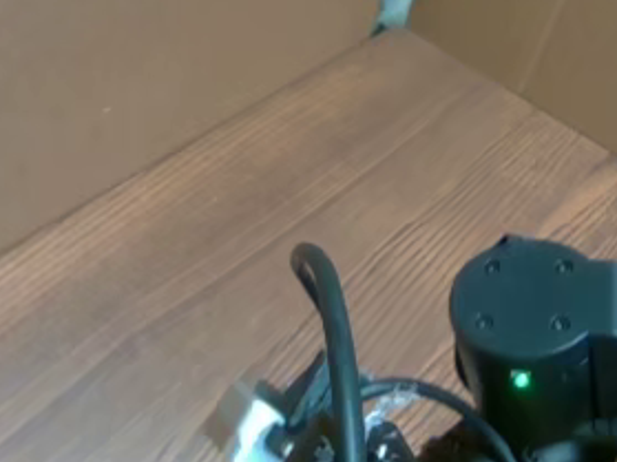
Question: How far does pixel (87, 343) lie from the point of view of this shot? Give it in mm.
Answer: roughly 671mm

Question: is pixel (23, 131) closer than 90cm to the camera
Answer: yep

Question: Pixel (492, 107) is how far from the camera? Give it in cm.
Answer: roughly 101.3cm

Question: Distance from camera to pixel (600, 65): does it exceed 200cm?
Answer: nope

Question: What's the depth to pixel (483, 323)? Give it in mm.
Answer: roughly 265mm

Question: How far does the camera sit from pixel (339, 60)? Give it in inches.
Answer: roughly 40.4in

